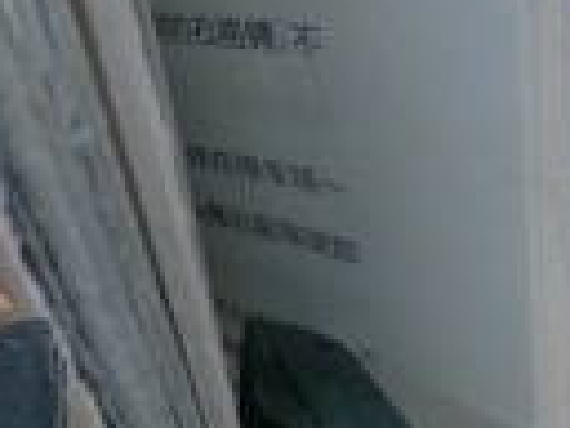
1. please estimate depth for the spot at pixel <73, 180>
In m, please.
The depth is 0.068 metres.
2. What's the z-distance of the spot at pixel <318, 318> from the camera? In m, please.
0.102 metres, roughly.
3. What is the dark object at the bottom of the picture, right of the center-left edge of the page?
It looks like a dark, blunt-tipped gripper finger.
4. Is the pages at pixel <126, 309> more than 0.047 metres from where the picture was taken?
Yes
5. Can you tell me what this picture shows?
It is a blurry close-up of a pale page printed with a few lines of Chinese text, with a stack of paper edges on the left and dark gripper tips at the bottom.
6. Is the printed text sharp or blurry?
The text is blurry.
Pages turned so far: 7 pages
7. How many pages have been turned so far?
7 pages
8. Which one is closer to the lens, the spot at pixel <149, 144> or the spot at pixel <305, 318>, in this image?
Pretty sure it's the spot at pixel <149, 144>.
